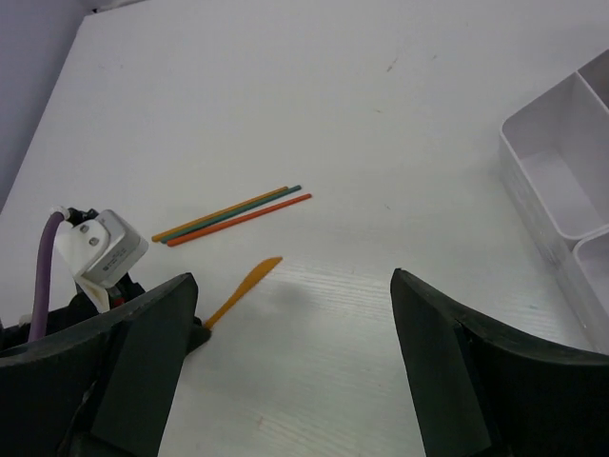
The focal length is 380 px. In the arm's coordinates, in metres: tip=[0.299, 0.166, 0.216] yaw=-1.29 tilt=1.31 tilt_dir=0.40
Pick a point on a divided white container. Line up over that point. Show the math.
Divided white container: pixel (555, 142)
Going straight down, the gripper lands at: (400, 337)
Error right in the picture ≈ 0.141 m
Error up in the picture ≈ 0.134 m
Picture right, in the arm's axes = (cos(yaw), sin(yaw)) = (cos(-1.29), sin(-1.29)) = (0.277, -0.961)
Picture up, in the arm's axes = (-sin(yaw), cos(yaw)) = (0.961, 0.277)
Move = error right × picture right + error up × picture up = 0.141 × (0.277, -0.961) + 0.134 × (0.961, 0.277) = (0.168, -0.098) m
Target = tip + move = (0.299, 0.166) + (0.168, -0.098) = (0.467, 0.068) m
Length of the move = √(0.168² + (-0.098)²) = 0.194 m
Already lined up (within 0.02 m)? 0.194 ≥ 0.02, so no
